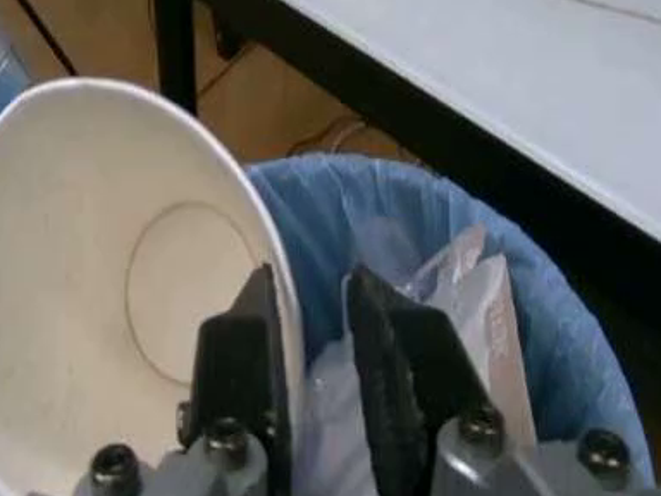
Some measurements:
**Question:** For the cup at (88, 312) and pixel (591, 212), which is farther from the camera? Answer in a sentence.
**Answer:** Comparing how far the cup at (88, 312) and pixel (591, 212) are from the camera, the farther is pixel (591, 212).

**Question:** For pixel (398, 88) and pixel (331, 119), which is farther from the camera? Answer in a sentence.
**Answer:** Comparing how far pixel (398, 88) and pixel (331, 119) are from the camera, the farther is pixel (331, 119).

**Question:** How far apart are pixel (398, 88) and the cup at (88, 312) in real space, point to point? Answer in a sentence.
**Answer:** A straight line from pixel (398, 88) to the cup at (88, 312) would be 7 inches long.

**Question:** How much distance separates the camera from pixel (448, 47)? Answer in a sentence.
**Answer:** Pixel (448, 47) is at a depth of 12 inches.

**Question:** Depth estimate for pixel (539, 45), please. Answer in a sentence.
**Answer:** Pixel (539, 45) sits 12 inches from the camera.

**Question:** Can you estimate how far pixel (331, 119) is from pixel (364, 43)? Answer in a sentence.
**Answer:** Pixel (364, 43) and pixel (331, 119) are 52 inches apart.

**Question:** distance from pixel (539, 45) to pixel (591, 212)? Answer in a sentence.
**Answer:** The direct distance between pixel (539, 45) and pixel (591, 212) works out to 4 inches.

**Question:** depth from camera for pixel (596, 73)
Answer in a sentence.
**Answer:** Judging by eye, pixel (596, 73) is 11 inches from the camera.

